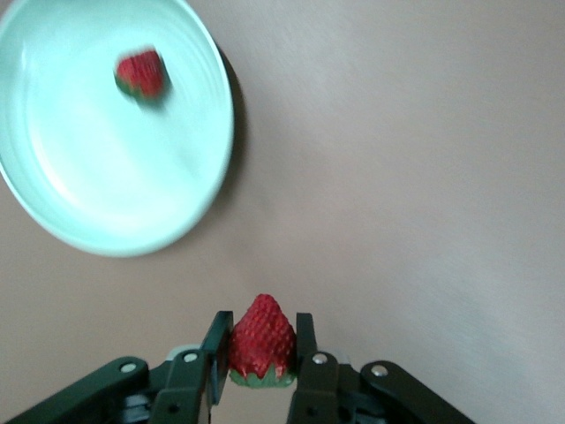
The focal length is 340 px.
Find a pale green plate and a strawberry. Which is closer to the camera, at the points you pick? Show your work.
Pale green plate: pixel (52, 222), depth ≈ 26.8 cm
Strawberry: pixel (260, 340), depth ≈ 13.3 cm
Compare the depths: 13.3 < 26.8
Closer to the camera: strawberry
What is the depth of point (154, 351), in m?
0.30
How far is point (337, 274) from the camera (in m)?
0.26
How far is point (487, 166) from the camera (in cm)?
22.8
